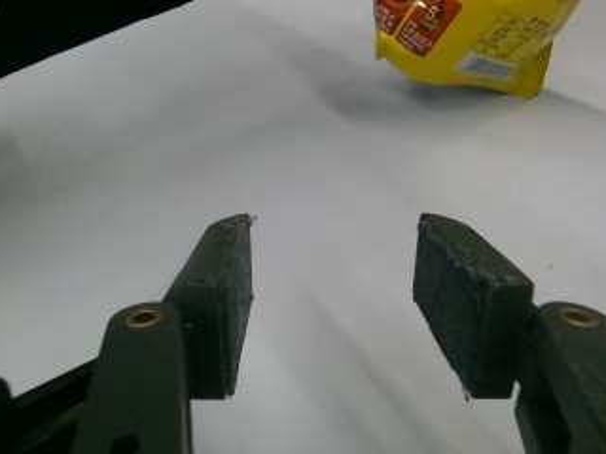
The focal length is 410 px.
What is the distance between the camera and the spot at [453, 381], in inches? 5.3 inches
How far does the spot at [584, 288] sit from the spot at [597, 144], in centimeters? 8.3 centimeters
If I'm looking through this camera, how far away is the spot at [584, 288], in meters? 0.149 meters
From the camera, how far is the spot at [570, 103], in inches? 8.4 inches
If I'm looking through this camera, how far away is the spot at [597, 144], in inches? 7.5 inches
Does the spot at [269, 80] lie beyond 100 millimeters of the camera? Yes
